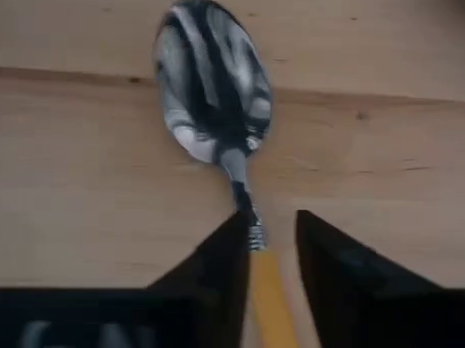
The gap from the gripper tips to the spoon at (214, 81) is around 6 cm.
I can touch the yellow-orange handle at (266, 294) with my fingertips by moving 0 cm to the left, 6 cm down and 4 cm forward.
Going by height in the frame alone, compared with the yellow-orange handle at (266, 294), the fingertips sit higher.
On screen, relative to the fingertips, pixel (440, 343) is lower.
